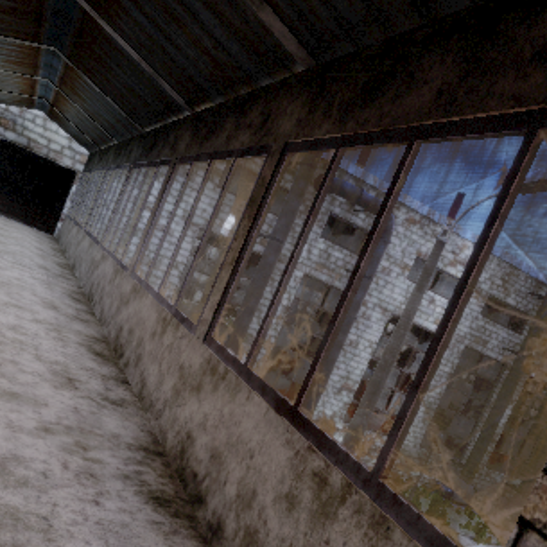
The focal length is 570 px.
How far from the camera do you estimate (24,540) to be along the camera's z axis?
7.46 feet

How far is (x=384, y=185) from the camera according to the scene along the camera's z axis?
2287 centimetres

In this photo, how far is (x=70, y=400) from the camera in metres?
4.18

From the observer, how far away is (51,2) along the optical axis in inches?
280

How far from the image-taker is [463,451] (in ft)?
89.5

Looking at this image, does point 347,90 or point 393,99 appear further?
point 347,90

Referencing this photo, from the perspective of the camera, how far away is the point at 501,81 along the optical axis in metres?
2.37

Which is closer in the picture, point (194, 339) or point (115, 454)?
point (115, 454)

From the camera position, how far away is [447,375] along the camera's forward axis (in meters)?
25.9

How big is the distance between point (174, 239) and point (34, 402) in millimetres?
16548

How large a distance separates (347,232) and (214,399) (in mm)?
33919

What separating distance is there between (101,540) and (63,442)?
1045 mm

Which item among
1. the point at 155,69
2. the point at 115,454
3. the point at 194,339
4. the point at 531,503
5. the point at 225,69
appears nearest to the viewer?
the point at 531,503

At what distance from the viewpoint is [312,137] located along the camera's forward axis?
3758 millimetres

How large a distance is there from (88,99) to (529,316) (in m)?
23.1

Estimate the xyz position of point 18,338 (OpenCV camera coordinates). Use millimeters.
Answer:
(-2391, 620, 5274)

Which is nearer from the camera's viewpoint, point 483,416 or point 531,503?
point 531,503

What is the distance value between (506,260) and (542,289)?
307 cm

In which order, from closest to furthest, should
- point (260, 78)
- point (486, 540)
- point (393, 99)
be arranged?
point (393, 99)
point (260, 78)
point (486, 540)

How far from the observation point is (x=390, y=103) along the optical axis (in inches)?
121

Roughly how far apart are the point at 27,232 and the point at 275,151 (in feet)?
46.2

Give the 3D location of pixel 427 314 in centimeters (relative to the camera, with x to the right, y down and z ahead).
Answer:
(663, 189, 2495)

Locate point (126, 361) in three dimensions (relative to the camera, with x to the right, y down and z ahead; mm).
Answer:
(-1500, 909, 5723)
